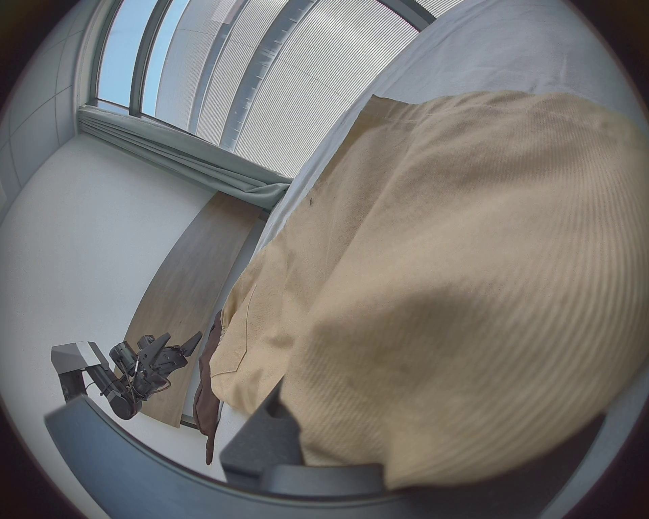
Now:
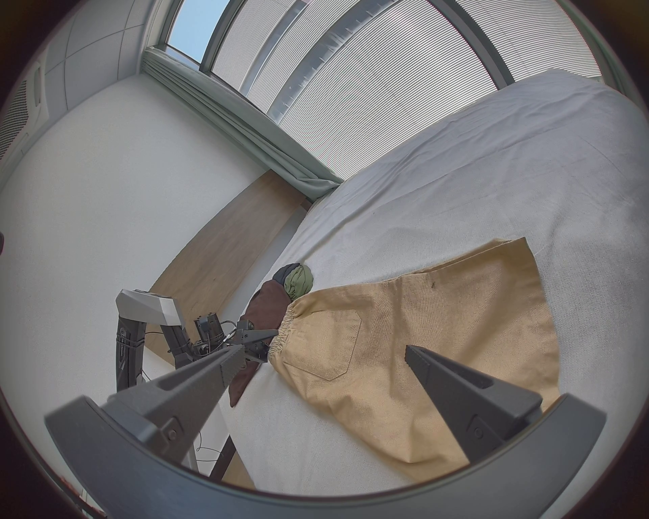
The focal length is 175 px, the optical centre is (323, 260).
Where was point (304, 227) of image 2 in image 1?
[261, 239]
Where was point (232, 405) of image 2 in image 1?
[208, 463]
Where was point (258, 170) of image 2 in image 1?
[206, 195]
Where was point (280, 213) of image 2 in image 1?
[237, 233]
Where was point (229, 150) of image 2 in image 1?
[172, 184]
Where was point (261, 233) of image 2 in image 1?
[221, 259]
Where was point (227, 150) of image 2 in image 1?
[170, 184]
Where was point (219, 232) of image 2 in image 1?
[175, 270]
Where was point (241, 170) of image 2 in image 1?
[188, 200]
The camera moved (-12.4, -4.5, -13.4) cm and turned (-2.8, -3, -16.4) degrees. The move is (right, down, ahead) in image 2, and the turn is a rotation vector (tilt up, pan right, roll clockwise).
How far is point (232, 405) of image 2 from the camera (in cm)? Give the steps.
Match in image 1: (208, 463)
Lens distortion: too large to triangulate
Depth by eye ≈ 38.2 cm
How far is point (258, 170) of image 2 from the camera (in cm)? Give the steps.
Match in image 1: (206, 195)
Lens distortion: too large to triangulate
Depth by eye ≈ 127.7 cm
